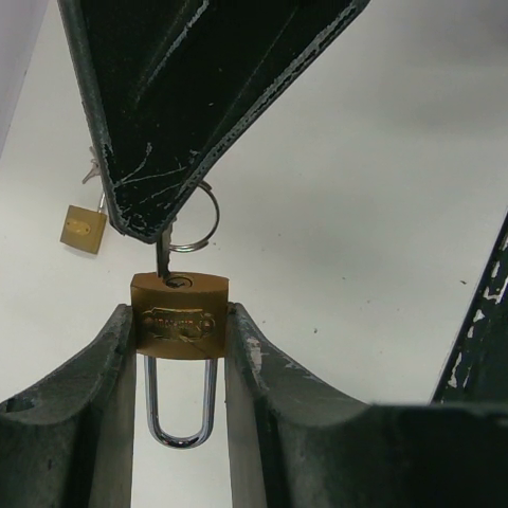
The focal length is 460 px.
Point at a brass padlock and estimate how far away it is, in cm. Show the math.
Location: (180, 306)
Edges: (179, 272), (179, 359)
Size in pixels = 359 - 272 = 87 px
Physical size ~ 2.8 cm
Distance = focal length * physical size / size in pixels = 460 * 2.8 / 87 = 14.8 cm
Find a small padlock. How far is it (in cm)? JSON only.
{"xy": [87, 221], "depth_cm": 57.4}
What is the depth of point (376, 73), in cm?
38.5
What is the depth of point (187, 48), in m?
0.095
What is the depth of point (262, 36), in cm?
9.6
